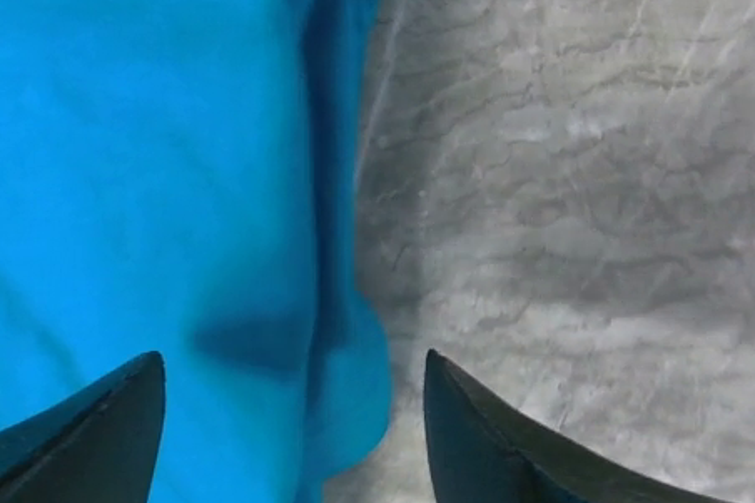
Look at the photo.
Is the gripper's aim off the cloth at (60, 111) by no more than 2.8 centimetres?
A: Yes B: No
B
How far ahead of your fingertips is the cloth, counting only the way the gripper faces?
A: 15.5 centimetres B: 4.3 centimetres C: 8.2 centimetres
B
